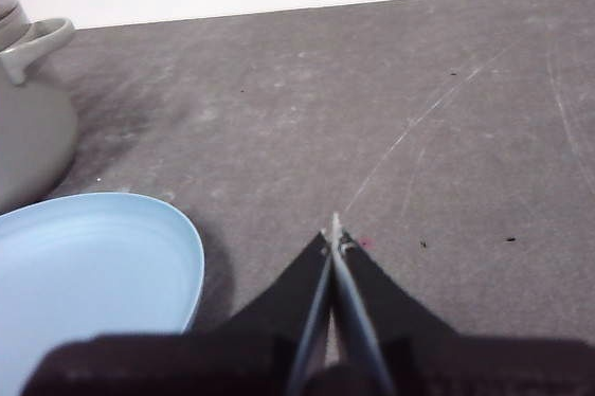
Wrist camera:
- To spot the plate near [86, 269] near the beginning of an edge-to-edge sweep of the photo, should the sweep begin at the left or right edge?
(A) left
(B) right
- (A)
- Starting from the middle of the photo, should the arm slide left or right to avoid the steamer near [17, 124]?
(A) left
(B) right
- (B)
